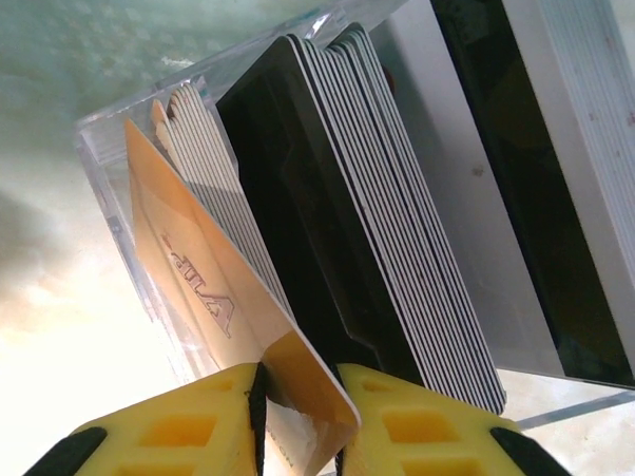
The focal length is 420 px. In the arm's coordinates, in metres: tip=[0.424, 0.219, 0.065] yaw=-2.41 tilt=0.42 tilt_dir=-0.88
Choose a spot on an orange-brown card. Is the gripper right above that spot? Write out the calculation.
Orange-brown card: at (218, 296)
Where the gripper would land: (300, 384)
Offset right in the image ≈ -0.018 m
Offset up in the image ≈ 0.020 m
Image right, in the arm's axes = (cos(yaw), sin(yaw)) = (cos(-2.41), sin(-2.41)) = (-0.744, -0.668)
Image up, in the arm's axes = (-sin(yaw), cos(yaw)) = (0.668, -0.744)
Move = offset right × image right + offset up × image up = -0.018 × (-0.744, -0.668) + 0.020 × (0.668, -0.744) = (0.027, -0.003) m
Target = tip + move = (0.424, 0.219) + (0.027, -0.003) = (0.451, 0.216) m
Distance to move = √(0.027² + (-0.003)²) = 0.027 m
Lined up (within 0.02 m)? 0.027 ≥ 0.02, so no
